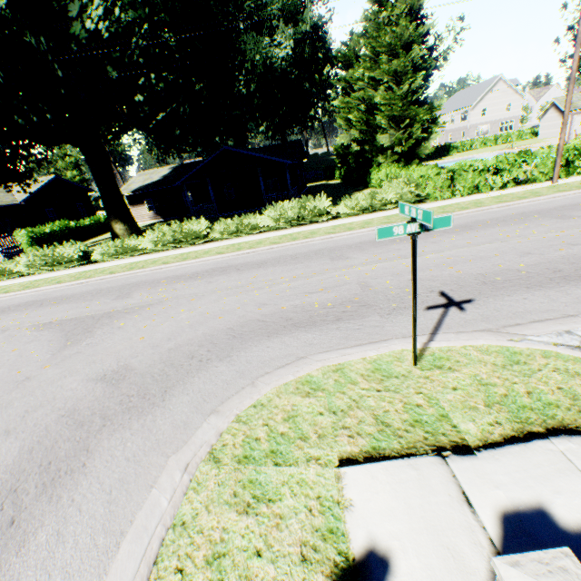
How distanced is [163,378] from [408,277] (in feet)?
21.0

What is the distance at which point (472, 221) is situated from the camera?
1165 cm

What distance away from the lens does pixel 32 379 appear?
6.39 metres

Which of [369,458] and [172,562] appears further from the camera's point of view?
[369,458]

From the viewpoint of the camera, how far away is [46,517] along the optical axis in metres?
3.45

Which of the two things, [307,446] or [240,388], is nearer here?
[307,446]

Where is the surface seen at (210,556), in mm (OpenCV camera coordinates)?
(-756, 2508, 2734)

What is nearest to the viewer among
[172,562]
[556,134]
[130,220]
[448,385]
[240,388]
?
[172,562]

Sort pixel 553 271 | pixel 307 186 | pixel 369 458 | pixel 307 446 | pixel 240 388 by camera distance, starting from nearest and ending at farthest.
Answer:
pixel 369 458 → pixel 307 446 → pixel 240 388 → pixel 553 271 → pixel 307 186

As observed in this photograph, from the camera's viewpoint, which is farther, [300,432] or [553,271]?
[553,271]

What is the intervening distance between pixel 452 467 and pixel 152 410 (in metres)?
4.38

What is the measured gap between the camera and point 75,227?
29.2 m

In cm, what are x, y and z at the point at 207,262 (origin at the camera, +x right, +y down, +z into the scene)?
(-374, -125, 1309)

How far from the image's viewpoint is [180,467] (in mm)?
3760

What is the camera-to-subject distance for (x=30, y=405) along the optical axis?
5.55 m

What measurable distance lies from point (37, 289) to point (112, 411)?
12.7m

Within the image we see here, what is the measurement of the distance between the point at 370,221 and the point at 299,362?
427 inches

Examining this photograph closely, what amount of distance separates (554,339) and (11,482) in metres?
8.36

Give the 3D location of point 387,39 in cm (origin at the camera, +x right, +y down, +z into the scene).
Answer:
(772, -2004, 2319)

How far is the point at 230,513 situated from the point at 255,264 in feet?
29.9

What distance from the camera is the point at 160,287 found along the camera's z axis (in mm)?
10938

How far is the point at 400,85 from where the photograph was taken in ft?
78.0

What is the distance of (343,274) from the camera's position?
888 cm
